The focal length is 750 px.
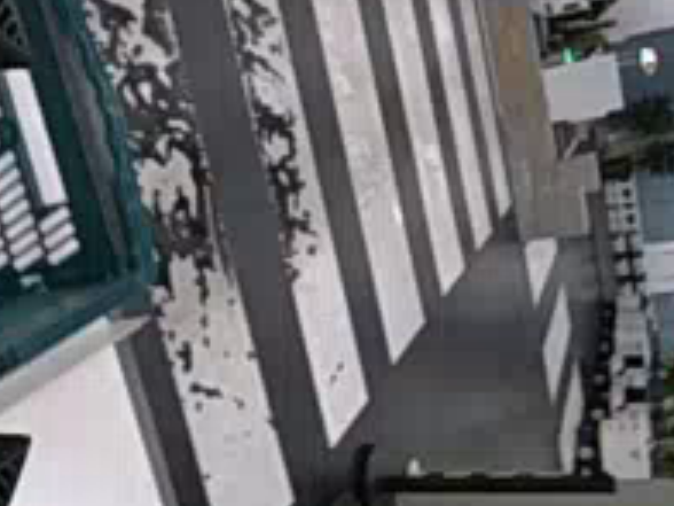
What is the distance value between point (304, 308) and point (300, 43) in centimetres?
102.3

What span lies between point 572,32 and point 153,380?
29.295 feet

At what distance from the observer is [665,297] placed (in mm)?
13809

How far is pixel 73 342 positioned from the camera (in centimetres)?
53.6

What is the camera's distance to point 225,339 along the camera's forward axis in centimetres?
210.5

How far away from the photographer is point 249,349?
87.26 inches

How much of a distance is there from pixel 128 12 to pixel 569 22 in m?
8.479

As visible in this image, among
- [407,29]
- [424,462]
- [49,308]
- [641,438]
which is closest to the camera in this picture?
[49,308]

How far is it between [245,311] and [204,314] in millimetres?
224

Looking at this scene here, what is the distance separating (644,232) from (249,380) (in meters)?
12.927

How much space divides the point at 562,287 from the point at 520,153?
7.459 ft

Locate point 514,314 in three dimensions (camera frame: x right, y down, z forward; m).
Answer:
(1.348, 0.476, 5.831)

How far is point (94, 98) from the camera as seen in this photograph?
0.387 m

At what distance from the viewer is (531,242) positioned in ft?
22.905

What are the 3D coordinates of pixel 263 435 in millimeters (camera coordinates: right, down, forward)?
(-225, 546, 2225)

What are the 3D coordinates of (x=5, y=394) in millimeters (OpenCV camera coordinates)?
(-219, 93, 479)

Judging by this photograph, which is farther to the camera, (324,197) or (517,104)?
(517,104)

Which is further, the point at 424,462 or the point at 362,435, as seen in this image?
the point at 424,462

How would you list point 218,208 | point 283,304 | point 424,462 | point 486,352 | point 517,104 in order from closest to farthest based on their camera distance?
point 218,208, point 283,304, point 424,462, point 486,352, point 517,104

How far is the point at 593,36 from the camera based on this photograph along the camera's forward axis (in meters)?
9.542

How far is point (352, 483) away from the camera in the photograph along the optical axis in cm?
276.4

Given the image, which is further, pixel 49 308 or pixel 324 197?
pixel 324 197

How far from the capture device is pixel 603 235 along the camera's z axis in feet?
45.951
